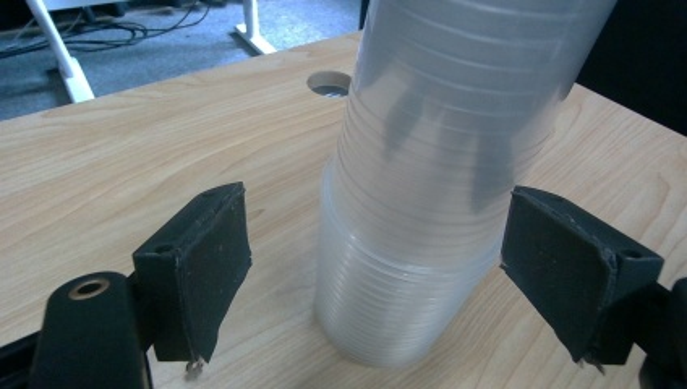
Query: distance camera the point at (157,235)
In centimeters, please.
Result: 7.1 cm.
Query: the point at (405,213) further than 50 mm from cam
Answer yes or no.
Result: Yes.
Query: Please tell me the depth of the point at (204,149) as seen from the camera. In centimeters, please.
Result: 27.2 cm.
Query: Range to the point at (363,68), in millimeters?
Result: 88 mm.
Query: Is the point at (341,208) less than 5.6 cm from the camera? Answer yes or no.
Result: No.
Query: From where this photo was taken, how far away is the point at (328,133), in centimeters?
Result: 30.0 cm.
